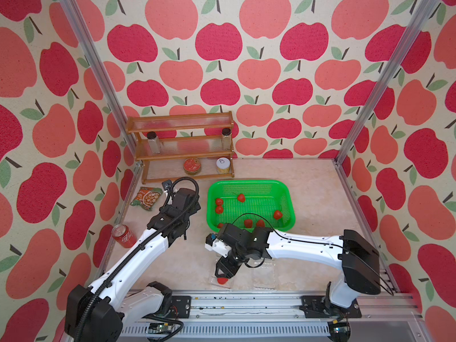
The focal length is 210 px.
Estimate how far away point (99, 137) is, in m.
0.886
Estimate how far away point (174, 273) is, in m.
0.835
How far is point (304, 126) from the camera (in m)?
1.109
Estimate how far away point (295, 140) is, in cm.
119.0
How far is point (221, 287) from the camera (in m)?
0.790
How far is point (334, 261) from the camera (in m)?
0.452
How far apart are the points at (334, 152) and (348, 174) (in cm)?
14.8
